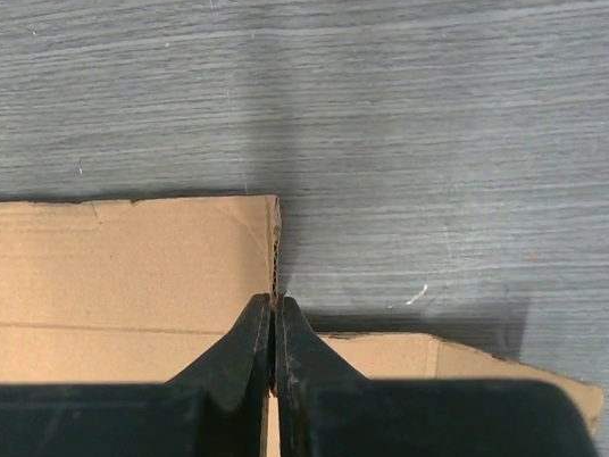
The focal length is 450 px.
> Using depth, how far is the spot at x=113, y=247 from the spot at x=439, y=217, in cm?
My estimate is 14.1 centimetres.
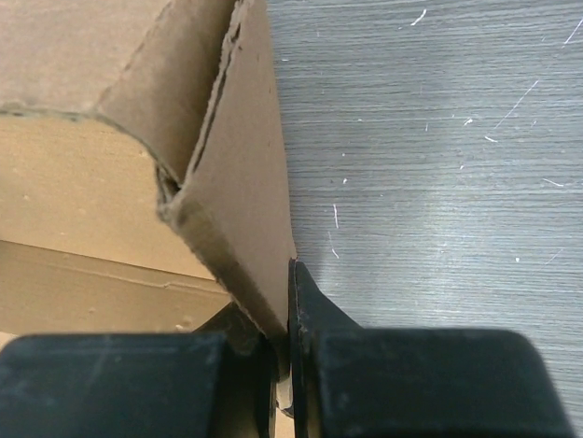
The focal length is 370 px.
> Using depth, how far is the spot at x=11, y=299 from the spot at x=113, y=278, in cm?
My estimate is 6.6 centimetres.
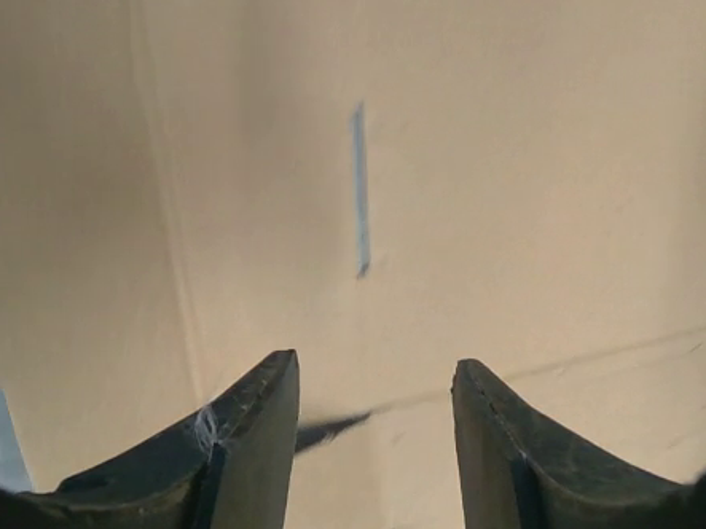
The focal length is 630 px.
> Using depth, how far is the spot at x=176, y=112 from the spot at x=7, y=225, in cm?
My estimate is 6.0 centimetres.
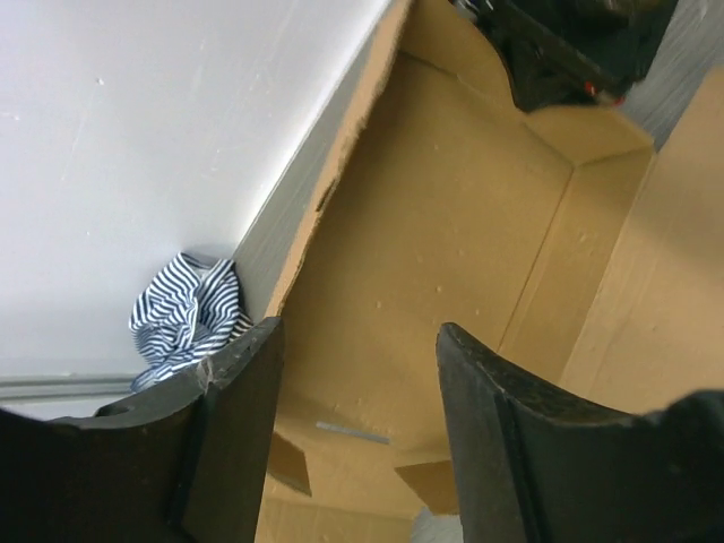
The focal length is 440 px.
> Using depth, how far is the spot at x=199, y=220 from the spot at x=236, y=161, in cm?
My estimate is 10.4 centimetres.
